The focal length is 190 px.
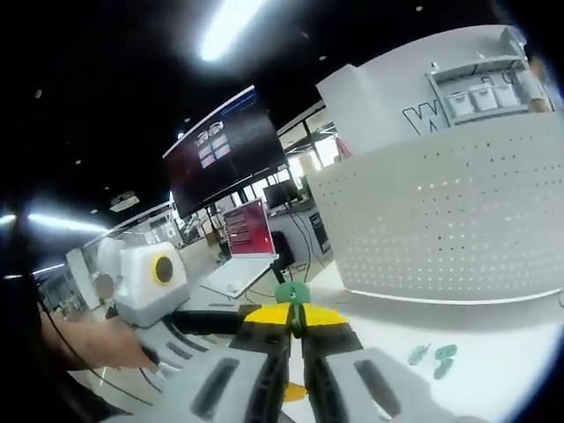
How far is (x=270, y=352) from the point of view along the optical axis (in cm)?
5.5

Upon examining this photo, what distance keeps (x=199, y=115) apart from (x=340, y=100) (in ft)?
7.216

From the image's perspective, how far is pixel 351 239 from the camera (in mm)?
448

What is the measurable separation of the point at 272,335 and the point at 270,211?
3166 millimetres

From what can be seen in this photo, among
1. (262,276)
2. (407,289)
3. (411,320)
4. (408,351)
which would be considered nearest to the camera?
(408,351)

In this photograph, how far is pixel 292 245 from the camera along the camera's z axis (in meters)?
2.802

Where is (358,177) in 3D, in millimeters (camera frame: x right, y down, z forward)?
(136, -82, 369)

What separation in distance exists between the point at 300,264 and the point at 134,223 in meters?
5.264

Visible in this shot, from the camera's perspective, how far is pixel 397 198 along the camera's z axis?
0.322 m

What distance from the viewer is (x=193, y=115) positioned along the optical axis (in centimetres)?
223.5

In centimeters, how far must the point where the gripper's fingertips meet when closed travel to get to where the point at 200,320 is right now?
10.4

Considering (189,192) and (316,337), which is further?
(189,192)

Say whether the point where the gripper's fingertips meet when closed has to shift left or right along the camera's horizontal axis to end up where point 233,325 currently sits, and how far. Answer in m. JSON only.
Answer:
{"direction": "left", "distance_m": 0.067}

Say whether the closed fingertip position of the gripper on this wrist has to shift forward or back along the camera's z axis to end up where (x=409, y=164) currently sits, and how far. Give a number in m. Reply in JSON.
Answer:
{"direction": "forward", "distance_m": 0.150}

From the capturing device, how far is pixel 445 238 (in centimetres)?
26.6

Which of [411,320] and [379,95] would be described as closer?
[411,320]

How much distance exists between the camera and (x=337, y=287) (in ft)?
1.886

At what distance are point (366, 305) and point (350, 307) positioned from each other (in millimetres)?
46

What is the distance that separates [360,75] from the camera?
6.832ft

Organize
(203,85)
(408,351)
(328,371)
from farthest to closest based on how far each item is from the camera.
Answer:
(203,85) > (408,351) > (328,371)

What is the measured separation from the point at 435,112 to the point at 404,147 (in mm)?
2536

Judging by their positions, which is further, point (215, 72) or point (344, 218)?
point (215, 72)

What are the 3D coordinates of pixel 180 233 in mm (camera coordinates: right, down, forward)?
(-3157, 463, 4510)

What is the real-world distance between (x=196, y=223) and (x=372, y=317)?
15.570 feet

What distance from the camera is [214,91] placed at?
6.324 feet

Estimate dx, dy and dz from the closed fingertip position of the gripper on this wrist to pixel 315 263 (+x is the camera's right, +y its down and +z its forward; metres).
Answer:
(0.313, 0.623, 2.472)

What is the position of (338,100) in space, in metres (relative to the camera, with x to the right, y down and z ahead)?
(0.708, -1.814, 2.433)
